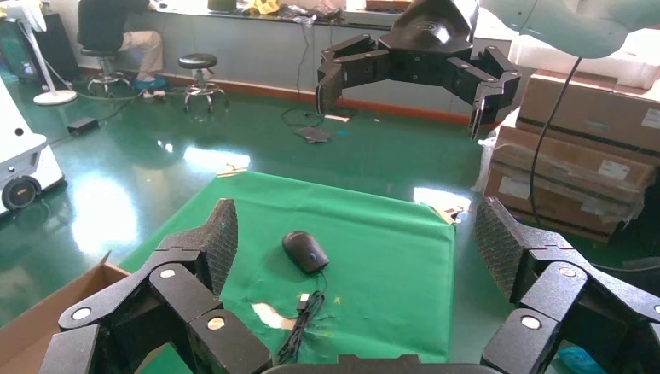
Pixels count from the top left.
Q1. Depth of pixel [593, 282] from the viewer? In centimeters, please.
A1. 10.3

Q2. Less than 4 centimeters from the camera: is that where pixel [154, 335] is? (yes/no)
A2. no

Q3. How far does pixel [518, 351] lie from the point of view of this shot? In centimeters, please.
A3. 7.6

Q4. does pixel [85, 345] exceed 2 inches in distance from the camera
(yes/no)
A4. yes

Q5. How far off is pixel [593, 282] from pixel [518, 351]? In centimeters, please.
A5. 4.5

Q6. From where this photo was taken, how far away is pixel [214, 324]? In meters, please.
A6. 0.086

